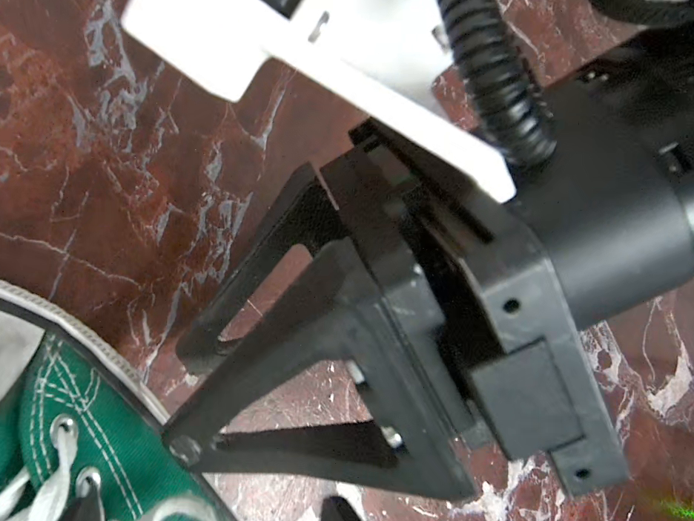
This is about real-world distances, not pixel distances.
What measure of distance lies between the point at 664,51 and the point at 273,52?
0.099 m

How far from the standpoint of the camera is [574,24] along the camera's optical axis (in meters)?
0.412

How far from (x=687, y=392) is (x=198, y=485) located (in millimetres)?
385

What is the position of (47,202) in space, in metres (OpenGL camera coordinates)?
(-0.112, 0.020, -0.166)

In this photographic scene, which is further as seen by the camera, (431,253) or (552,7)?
(552,7)

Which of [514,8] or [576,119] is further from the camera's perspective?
[514,8]

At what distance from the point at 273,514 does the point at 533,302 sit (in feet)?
0.511

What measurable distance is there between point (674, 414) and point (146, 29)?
43.4cm

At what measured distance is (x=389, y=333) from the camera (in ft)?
0.380

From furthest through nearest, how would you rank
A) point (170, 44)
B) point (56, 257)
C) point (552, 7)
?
point (552, 7), point (56, 257), point (170, 44)

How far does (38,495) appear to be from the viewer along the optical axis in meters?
0.121

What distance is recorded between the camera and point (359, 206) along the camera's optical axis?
0.436 ft

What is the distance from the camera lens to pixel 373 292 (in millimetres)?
111

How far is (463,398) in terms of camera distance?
5.06 inches

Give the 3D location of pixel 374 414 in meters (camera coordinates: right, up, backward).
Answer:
(0.005, -0.035, -0.130)

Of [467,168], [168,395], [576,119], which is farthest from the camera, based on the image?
[168,395]

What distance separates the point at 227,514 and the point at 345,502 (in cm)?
10.5

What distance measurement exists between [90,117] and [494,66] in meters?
0.150

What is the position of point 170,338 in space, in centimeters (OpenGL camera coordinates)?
(-7.1, -2.9, -19.2)

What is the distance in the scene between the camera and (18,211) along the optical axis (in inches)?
6.25

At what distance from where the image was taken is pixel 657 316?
0.422 metres

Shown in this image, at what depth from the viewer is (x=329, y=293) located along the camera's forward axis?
4.54 inches

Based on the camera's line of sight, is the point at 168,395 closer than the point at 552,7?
Yes
